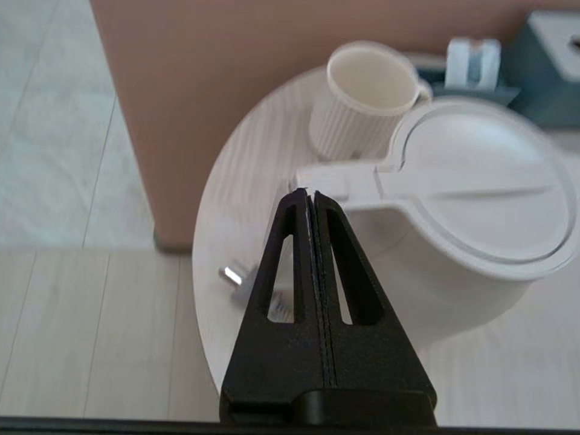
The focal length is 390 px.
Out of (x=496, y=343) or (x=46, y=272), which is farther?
(x=46, y=272)

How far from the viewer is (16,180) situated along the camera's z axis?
1.21 m

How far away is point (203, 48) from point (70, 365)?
88.8 cm

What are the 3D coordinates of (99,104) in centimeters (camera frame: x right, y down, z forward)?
(-69.3, -41.2, 140.2)

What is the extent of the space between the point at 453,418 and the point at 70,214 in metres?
1.19

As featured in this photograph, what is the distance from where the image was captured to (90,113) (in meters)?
1.38

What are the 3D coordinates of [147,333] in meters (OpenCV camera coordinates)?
(-0.392, 0.318, 1.060)

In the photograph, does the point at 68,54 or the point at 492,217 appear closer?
the point at 492,217

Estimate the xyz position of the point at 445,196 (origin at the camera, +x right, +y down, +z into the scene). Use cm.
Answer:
(8.5, -1.2, 21.8)

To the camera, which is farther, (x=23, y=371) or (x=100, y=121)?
(x=100, y=121)

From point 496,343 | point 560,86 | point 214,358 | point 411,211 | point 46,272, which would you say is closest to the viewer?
point 411,211

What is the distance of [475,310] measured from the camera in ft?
0.81

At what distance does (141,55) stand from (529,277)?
0.55 metres

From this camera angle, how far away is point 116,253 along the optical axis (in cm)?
115.0

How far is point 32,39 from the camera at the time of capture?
1477mm

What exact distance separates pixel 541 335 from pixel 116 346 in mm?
987

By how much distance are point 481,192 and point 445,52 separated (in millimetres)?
430

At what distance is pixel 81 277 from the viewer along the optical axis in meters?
1.10

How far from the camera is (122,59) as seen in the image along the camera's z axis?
1.844 feet

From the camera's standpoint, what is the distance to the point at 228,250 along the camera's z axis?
1.226ft

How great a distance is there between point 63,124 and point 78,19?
0.54m

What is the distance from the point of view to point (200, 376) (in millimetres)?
1036

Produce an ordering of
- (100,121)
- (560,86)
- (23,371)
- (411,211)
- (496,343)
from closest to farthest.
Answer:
(411,211)
(496,343)
(560,86)
(23,371)
(100,121)
